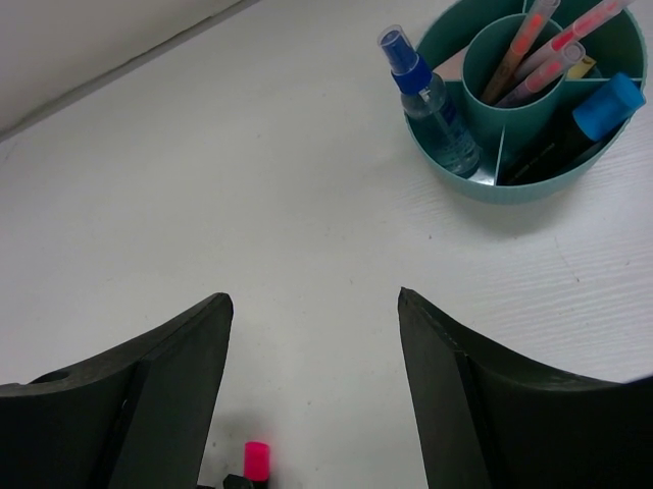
What's the distance to pixel <87, 219> from the camera position?
Answer:
54.5 centimetres
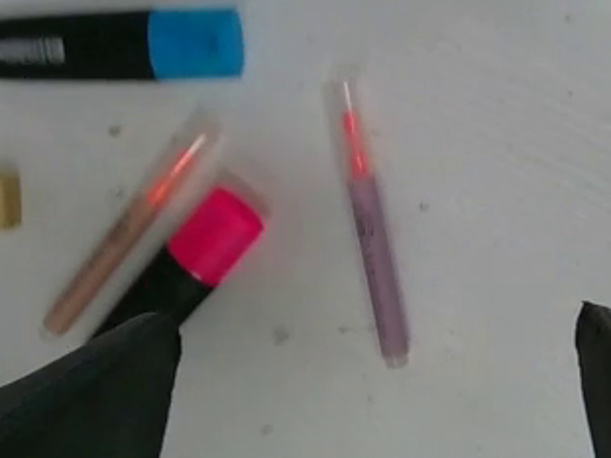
What's the distance to pixel <421, 140> from the camera position?
Answer:
30.1 centimetres
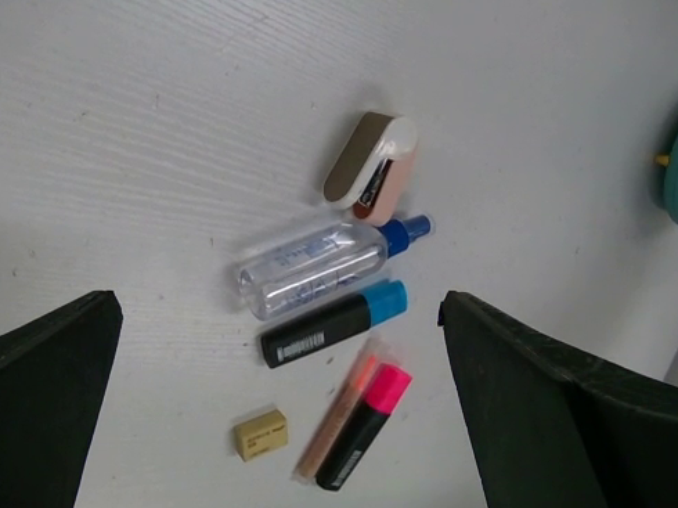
What's the distance to pixel <282, 231> from the camera position?
Answer:
31.6 centimetres
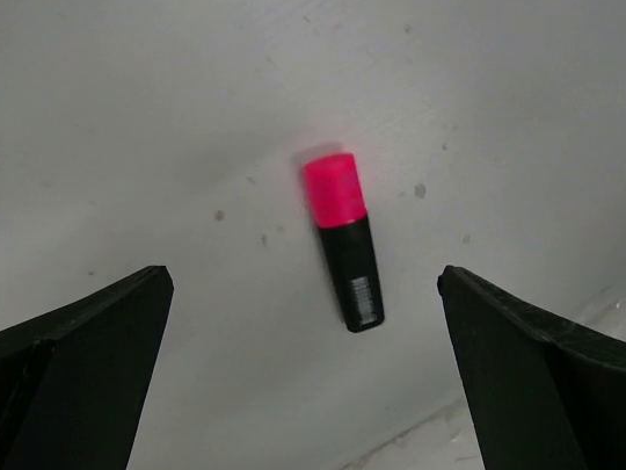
What's the distance to pixel <168, 178> from the camera position?
Answer:
21.7 centimetres
